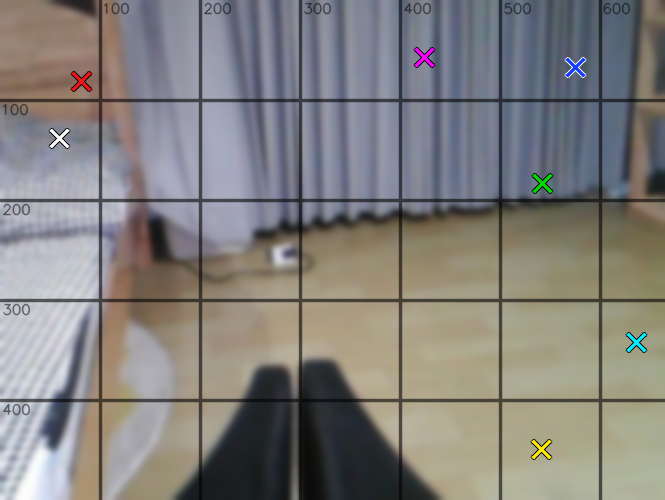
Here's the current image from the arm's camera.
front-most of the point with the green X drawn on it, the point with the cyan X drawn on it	The point with the cyan X drawn on it
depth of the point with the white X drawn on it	245 cm
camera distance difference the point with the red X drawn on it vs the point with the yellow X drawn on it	91 cm
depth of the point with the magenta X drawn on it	297 cm
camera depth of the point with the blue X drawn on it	314 cm
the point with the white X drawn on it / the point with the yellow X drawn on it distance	181 cm
